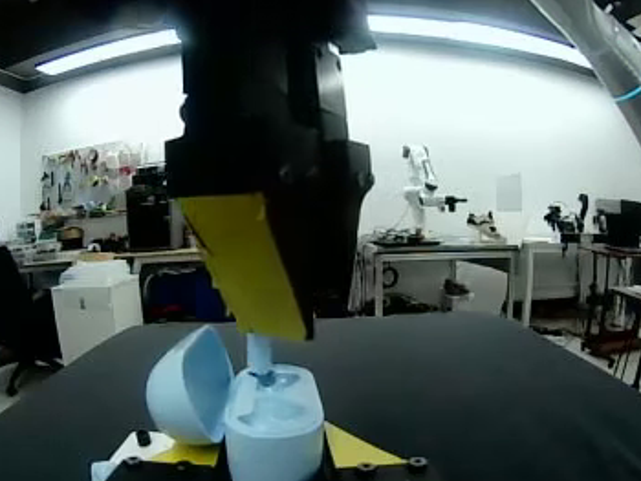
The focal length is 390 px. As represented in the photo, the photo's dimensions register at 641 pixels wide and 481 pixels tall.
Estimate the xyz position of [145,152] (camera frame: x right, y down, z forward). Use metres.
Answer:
(-1.466, -0.783, 3.007)

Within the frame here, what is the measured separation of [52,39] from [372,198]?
10.339 ft

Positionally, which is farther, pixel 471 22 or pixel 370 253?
pixel 471 22

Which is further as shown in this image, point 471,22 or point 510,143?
point 510,143

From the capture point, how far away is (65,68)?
2635mm

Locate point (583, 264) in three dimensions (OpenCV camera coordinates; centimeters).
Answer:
(258.6, 15.4, 315.3)

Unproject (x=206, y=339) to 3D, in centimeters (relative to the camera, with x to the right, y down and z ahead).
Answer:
(-3.3, 2.8, 10.5)

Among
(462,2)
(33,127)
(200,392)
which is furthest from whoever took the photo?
(33,127)

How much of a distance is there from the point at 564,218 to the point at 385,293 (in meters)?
1.565

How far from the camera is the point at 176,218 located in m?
2.534

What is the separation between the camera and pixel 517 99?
10.073ft

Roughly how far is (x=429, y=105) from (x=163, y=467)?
3.357 meters

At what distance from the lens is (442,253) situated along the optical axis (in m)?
2.174

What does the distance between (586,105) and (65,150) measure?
5.100 m

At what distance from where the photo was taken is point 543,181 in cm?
307.9

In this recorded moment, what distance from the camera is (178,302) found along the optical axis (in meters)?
2.637

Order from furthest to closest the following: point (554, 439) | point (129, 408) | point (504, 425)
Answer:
point (129, 408), point (504, 425), point (554, 439)

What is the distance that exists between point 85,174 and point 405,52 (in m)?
3.012

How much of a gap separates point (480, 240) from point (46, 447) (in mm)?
2506

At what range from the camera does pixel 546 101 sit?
3.079 metres

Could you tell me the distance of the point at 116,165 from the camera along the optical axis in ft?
9.710

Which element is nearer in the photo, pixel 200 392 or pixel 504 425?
pixel 200 392

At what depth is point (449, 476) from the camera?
0.747ft
